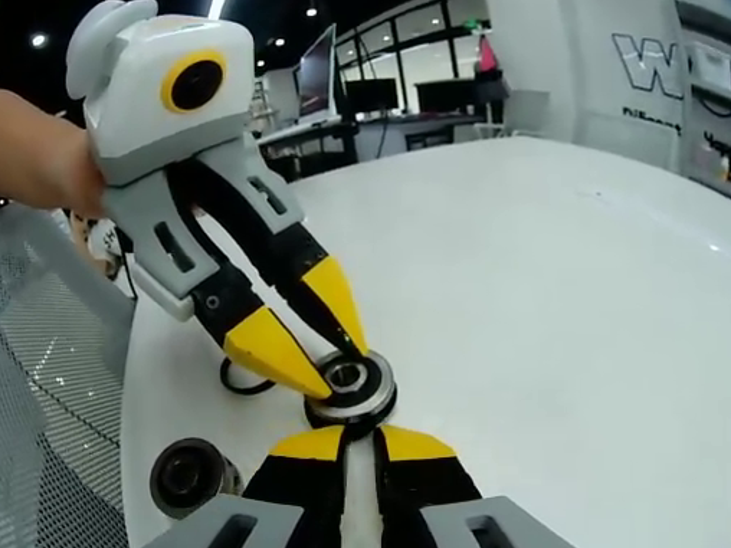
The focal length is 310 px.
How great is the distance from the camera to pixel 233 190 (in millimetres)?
126

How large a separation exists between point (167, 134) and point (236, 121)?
0.04 meters

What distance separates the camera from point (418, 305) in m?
0.20

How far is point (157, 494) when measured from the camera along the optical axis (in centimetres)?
7.7

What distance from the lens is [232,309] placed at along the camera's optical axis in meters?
0.11

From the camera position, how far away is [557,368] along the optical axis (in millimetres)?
133

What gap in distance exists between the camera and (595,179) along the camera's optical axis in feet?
1.38

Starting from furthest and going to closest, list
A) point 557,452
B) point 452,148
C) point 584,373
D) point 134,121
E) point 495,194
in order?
point 452,148
point 495,194
point 584,373
point 557,452
point 134,121

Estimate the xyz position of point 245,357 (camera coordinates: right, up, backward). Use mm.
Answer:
(-46, -32, -108)

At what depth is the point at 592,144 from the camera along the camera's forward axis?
812mm

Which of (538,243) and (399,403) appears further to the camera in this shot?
(538,243)

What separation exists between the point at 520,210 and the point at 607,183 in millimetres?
273

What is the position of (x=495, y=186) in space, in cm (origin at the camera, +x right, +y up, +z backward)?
(19.1, 12.9, -40.6)

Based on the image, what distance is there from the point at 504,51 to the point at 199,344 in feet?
8.20

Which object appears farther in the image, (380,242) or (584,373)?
(380,242)

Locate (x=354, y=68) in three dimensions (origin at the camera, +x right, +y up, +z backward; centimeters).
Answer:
(-14.8, 300.2, -370.8)

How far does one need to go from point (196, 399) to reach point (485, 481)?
0.16 metres

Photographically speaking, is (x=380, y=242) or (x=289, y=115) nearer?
(x=380, y=242)

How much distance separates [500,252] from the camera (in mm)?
244

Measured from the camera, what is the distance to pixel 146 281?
9.8 cm

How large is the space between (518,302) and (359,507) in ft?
0.51

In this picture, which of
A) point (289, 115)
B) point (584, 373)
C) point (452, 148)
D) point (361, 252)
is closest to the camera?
point (584, 373)

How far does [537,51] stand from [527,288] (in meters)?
2.26
